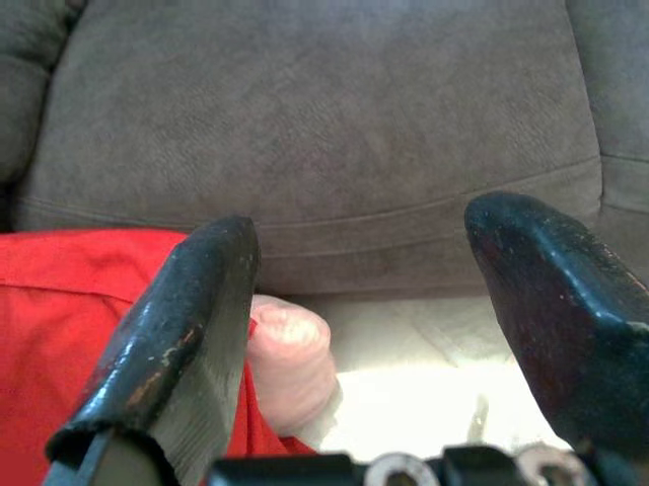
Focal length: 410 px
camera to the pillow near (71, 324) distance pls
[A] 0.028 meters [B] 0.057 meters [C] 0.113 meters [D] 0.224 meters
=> [D] 0.224 meters
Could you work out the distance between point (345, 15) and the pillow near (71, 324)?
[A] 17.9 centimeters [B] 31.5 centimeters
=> [B] 31.5 centimeters
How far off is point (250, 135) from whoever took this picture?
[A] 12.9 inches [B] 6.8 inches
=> [A] 12.9 inches
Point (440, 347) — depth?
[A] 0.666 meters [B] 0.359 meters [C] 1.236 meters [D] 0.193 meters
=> [A] 0.666 meters
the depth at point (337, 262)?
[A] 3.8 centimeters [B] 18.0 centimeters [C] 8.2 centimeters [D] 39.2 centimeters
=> [D] 39.2 centimeters
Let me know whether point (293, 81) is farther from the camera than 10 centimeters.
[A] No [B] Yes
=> [B] Yes
